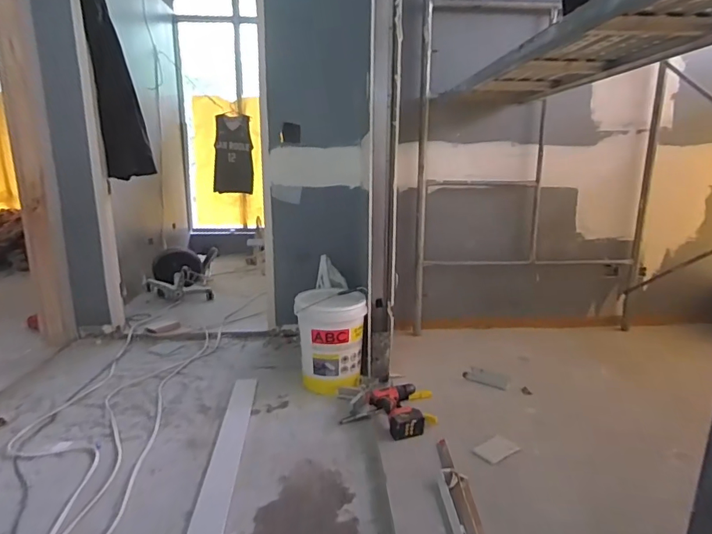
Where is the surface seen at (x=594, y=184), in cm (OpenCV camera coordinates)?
(119.0, -41.1, 224.3)

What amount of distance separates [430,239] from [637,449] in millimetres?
1217

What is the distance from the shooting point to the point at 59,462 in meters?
1.427

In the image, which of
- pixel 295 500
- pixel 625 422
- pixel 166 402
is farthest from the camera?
pixel 166 402

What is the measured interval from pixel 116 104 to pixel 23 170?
521 mm

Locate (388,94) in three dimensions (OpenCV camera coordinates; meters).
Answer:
(0.127, -0.678, 1.765)

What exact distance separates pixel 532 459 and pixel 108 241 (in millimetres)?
2155

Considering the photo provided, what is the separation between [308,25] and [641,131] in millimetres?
1678

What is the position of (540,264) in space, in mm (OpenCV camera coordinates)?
(930, -10, 2261)

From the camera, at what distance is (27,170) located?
2.006 metres

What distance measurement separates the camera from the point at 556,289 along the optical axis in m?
2.318

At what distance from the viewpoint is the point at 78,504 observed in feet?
4.144

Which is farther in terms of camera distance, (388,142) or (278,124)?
(278,124)

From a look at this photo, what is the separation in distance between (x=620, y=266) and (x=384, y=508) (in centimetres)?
182.4

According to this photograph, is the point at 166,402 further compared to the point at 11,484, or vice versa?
the point at 166,402

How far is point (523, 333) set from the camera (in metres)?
2.246

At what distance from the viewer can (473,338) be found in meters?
2.282

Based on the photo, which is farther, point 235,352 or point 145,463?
point 235,352

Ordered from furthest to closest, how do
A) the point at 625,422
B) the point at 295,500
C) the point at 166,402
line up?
the point at 166,402 > the point at 625,422 > the point at 295,500

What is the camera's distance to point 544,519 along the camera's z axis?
3.719ft

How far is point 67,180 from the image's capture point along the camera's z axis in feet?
7.083

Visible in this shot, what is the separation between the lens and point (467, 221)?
2.264 meters

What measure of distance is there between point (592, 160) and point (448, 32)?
3.095ft
